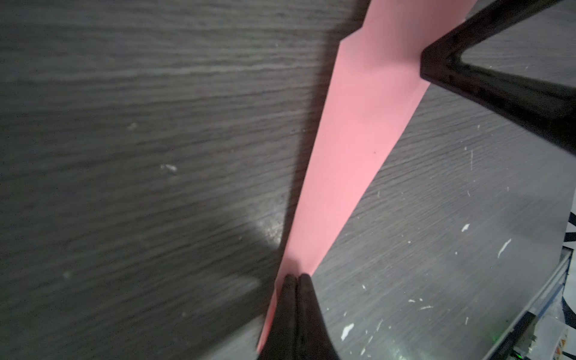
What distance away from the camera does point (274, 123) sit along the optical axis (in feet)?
0.261

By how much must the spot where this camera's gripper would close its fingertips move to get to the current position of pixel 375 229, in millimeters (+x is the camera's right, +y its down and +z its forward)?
(48, -20, 24)

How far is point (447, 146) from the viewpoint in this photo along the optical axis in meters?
0.137

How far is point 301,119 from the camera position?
0.277 ft

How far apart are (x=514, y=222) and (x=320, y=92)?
0.289 m

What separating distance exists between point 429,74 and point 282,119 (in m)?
0.076

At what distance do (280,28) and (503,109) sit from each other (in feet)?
0.301

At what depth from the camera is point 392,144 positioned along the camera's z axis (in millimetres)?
109

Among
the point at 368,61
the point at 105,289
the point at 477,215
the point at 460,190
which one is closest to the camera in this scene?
the point at 105,289

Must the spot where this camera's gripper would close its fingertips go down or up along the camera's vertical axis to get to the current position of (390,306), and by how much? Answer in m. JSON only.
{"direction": "down", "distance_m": 0.036}

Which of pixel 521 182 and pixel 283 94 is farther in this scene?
pixel 521 182

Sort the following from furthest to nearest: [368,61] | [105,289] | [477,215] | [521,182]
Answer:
[521,182], [477,215], [368,61], [105,289]

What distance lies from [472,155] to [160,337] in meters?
0.215

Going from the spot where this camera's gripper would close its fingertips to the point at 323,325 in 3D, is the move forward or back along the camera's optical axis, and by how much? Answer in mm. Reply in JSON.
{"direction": "back", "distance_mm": 29}

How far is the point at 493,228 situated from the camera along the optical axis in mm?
202

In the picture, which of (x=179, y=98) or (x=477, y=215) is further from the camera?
(x=477, y=215)

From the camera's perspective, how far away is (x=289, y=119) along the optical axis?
8.2 centimetres

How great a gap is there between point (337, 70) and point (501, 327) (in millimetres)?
400

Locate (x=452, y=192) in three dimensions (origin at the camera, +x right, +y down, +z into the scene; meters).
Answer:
(0.119, 0.014, 0.151)

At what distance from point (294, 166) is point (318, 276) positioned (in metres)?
0.057

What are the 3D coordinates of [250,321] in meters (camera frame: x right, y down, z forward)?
(-0.020, 0.063, 0.091)

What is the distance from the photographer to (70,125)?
2.15 inches

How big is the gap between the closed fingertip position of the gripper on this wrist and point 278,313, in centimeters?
2.6

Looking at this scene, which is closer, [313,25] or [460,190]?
[313,25]

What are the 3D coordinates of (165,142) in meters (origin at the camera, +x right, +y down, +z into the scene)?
(-0.042, -0.009, 0.065)

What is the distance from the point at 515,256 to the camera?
250 millimetres

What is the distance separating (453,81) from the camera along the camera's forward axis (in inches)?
3.48
